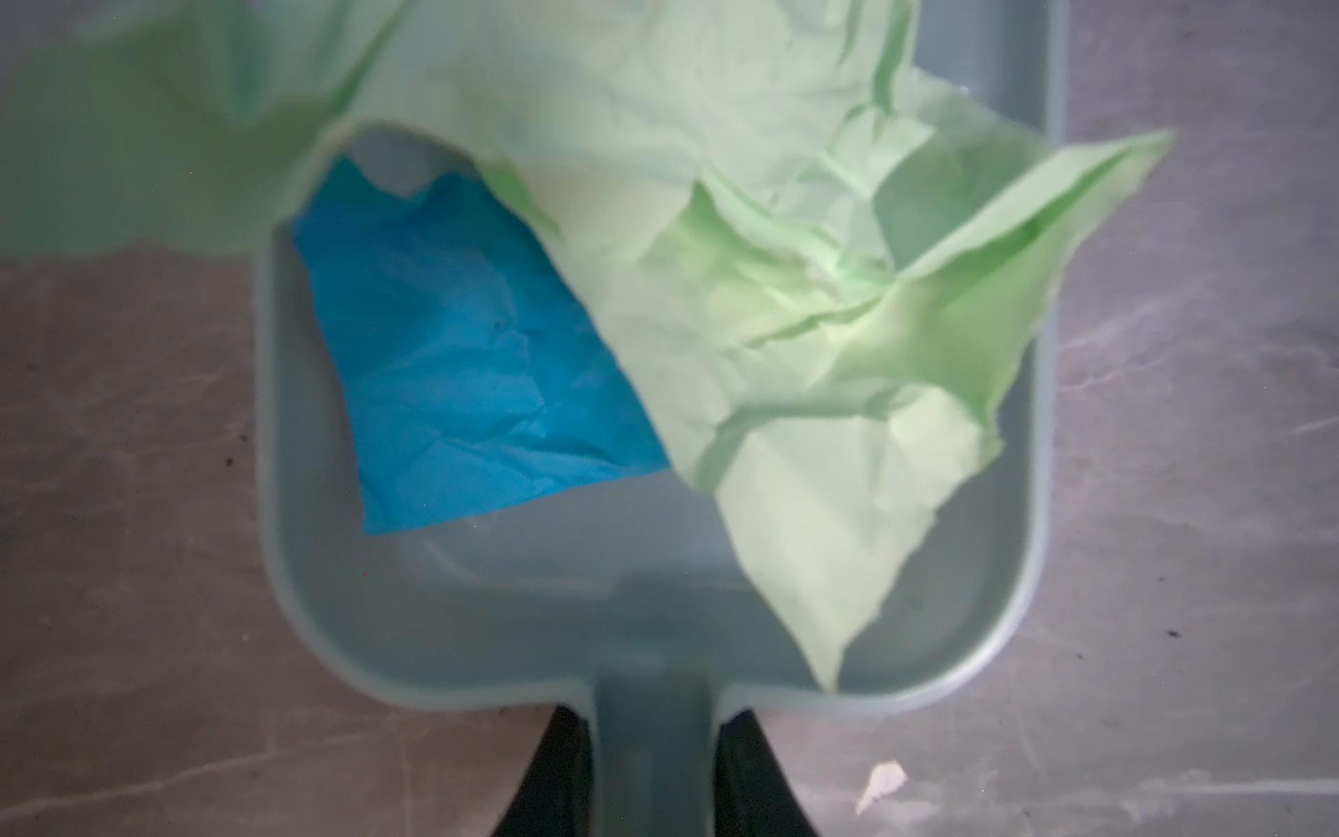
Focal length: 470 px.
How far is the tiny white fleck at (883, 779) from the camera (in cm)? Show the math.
Actual span: about 1.2 cm
Endpoints: (857, 797), (902, 767)
Span in pixels = sqrt((902 - 857)^2 + (797 - 767)^2) = 54 px
Distance from the camera = focal length * actual span / span in pixels = 470 * 1.2 / 54 = 10.4 cm
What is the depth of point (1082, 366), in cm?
9.4
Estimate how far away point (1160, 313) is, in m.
0.092
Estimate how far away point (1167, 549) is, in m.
0.098
